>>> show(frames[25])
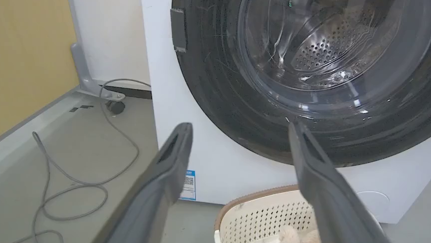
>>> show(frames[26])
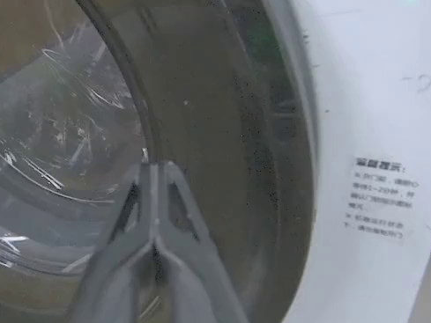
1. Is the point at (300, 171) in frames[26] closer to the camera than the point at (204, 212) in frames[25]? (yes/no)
Yes
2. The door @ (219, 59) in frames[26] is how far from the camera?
186 millimetres
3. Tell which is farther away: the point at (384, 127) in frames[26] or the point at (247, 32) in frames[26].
The point at (384, 127) in frames[26]
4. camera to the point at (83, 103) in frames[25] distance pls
1124 millimetres
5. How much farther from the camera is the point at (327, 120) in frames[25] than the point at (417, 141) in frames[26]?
218 millimetres
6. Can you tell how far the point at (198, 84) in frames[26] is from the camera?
198 millimetres
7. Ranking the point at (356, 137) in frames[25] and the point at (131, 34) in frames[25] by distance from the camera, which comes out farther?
The point at (131, 34) in frames[25]
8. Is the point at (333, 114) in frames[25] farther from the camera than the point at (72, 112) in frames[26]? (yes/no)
Yes
